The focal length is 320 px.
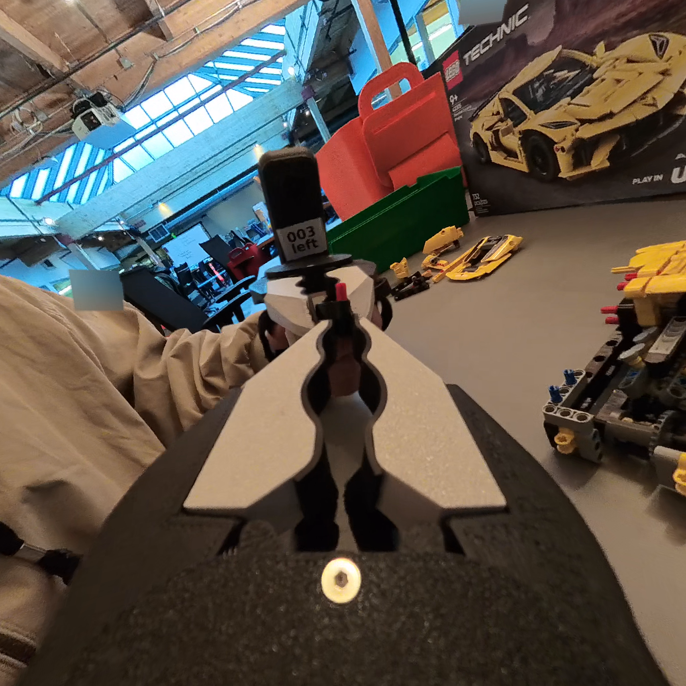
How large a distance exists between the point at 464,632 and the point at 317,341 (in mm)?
89

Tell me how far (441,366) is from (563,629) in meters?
0.279

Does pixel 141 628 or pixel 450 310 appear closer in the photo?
pixel 141 628

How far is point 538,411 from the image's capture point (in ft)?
0.716

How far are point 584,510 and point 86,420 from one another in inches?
15.55

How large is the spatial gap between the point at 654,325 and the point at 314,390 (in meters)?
0.207

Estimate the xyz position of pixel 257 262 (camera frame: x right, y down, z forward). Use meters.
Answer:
(-0.837, -0.784, 3.209)

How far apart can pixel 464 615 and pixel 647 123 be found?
50.8 cm

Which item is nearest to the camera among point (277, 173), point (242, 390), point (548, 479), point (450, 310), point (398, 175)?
point (548, 479)

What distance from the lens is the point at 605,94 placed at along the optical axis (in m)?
0.370

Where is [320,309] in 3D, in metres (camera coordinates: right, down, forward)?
(-0.010, -0.015, 0.150)

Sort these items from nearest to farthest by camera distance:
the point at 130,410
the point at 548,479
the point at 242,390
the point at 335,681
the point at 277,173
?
the point at 335,681, the point at 548,479, the point at 242,390, the point at 277,173, the point at 130,410

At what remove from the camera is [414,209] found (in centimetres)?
61.4

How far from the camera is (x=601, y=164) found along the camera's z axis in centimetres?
40.6

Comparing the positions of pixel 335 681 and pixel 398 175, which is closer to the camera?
pixel 335 681

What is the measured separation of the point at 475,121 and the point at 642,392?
537 mm

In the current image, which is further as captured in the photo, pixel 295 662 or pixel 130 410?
pixel 130 410

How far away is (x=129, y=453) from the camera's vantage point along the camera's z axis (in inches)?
12.47

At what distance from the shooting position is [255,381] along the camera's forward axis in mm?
97

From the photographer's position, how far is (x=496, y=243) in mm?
451

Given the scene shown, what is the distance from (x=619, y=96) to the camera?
0.360 metres

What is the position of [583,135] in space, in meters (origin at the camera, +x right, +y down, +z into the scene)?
(0.298, -0.255, 0.409)

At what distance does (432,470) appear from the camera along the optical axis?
7.0 cm
